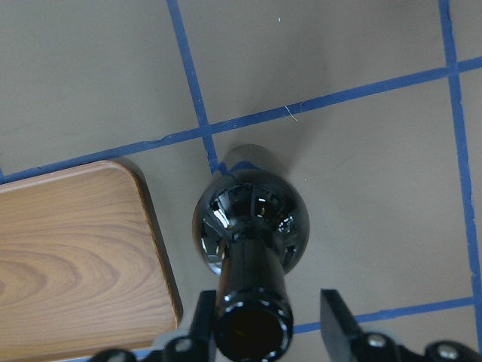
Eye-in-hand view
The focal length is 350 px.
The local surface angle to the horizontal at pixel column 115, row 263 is 0°.
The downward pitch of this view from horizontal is 76°.
